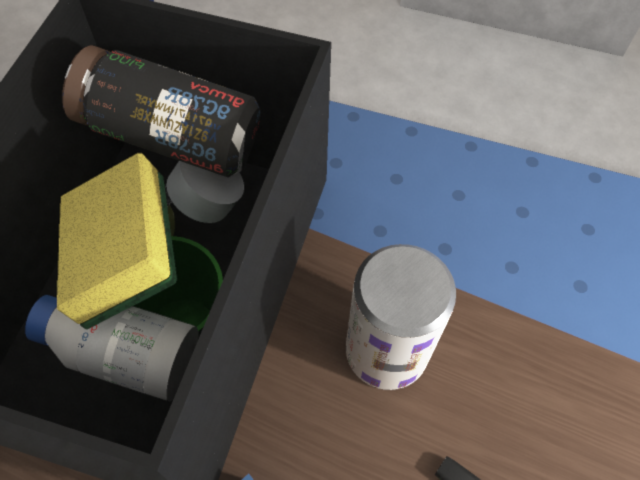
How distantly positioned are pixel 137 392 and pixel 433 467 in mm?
231

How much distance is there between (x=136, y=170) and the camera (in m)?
0.418

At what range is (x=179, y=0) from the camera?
180.8 centimetres

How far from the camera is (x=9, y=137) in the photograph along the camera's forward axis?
1.483 ft

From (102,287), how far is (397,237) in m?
0.287

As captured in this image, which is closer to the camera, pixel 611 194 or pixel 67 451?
pixel 67 451

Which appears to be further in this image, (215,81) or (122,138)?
(215,81)

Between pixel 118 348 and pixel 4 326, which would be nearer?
pixel 118 348

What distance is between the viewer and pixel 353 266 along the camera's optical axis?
1.849 ft

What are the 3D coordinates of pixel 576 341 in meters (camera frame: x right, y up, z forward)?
(0.208, -0.082, 0.533)

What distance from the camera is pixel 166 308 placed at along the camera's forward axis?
1.756ft

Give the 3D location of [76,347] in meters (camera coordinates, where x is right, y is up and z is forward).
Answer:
(-0.146, -0.064, 0.393)

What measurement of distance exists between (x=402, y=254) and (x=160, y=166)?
28.0cm

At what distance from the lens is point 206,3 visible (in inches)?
71.01

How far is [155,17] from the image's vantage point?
0.481 metres

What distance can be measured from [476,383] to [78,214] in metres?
0.320

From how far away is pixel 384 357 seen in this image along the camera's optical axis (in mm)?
446

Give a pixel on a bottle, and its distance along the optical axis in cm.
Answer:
[118, 346], 39.0 cm

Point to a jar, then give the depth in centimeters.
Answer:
(161, 110), 44.0 centimeters
